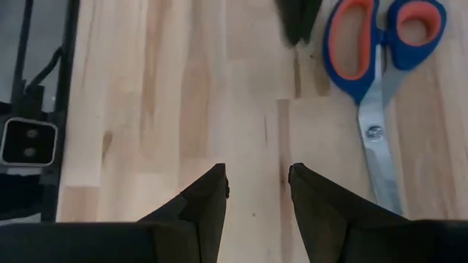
What direction, left or right, puts the gripper in line with the handles at 373,58?
I'd say right.
Should the arm shift up or down, in the image from its camera, to be aimed at the handles at 373,58?
Up in the wrist-cam view.
The handles at 373,58 — depth?
Maybe 7 inches.
